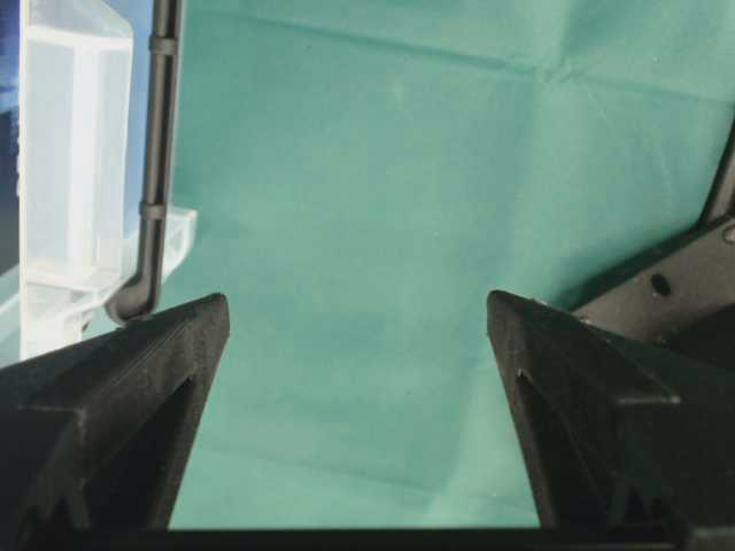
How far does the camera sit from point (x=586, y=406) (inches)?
About 4.3 inches
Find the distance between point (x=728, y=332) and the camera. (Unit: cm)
About 35.4 centimeters
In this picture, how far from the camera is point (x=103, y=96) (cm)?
About 20.6 centimeters
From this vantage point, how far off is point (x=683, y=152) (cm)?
About 36.3 centimeters
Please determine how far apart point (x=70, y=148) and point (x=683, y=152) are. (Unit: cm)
About 28.5 centimeters
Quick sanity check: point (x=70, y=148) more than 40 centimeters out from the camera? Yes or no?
No
